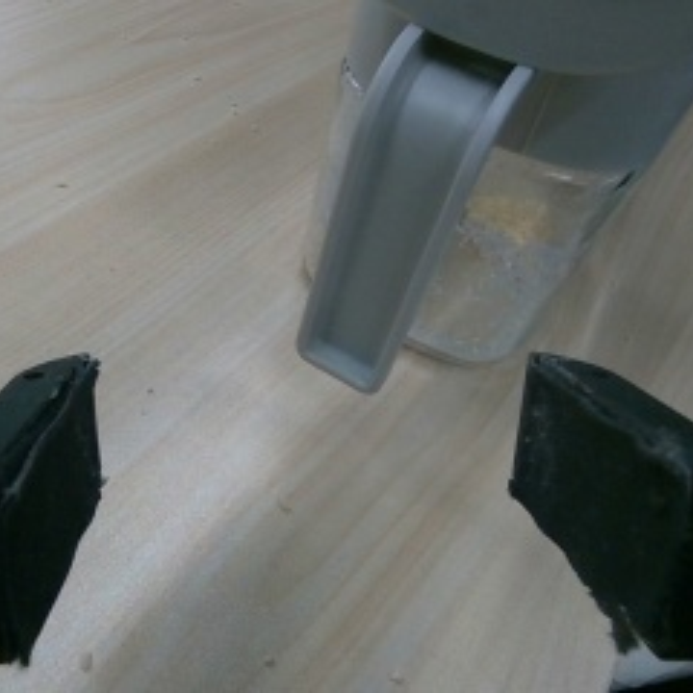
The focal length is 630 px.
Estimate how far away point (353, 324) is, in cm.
13.5
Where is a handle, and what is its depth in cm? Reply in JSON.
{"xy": [446, 93], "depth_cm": 10.5}
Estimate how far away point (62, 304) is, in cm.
17.8
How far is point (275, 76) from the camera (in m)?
0.273
